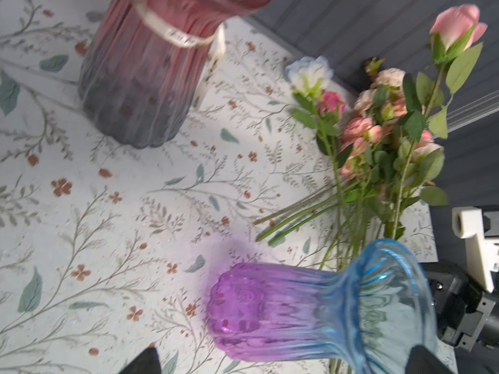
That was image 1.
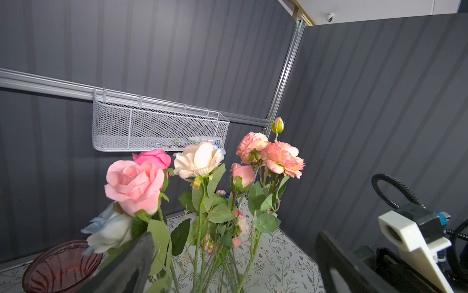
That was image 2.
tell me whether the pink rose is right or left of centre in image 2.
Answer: Left
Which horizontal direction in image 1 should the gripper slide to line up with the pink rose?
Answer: Right
